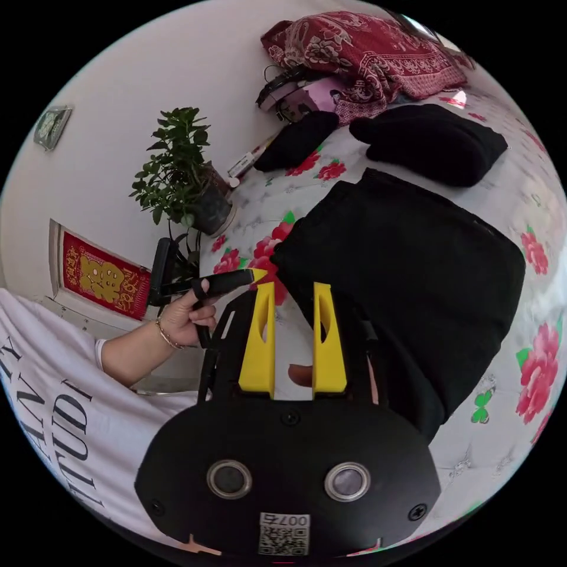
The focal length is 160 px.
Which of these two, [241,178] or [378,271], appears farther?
[241,178]

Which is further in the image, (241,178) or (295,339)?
(241,178)

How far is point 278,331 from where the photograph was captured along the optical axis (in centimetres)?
26.6

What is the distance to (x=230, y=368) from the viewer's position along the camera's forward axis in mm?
65

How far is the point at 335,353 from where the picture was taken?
70 mm

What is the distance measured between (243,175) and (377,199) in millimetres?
790

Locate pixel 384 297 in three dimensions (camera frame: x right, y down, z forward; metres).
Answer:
(0.120, 0.011, 0.179)

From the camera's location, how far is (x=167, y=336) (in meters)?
0.238

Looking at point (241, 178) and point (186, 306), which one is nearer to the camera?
point (186, 306)

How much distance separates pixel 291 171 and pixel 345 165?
19.9cm

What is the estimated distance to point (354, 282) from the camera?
0.672ft

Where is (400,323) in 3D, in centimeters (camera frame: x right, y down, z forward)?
(13.1, 3.9, 15.8)

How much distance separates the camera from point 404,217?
18.3 cm

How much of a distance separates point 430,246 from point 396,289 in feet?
0.251

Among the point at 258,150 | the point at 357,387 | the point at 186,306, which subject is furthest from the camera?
the point at 258,150

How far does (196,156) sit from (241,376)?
605 mm

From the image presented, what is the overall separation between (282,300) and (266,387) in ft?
0.746

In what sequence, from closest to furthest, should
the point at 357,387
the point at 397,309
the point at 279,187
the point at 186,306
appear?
the point at 357,387
the point at 397,309
the point at 186,306
the point at 279,187

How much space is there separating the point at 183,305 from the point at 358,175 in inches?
16.73

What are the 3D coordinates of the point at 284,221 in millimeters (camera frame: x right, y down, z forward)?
(0, -161, 374)

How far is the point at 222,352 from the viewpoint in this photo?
0.072m

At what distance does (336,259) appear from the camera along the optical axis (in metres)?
0.226

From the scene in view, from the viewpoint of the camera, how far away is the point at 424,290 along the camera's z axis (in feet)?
0.495
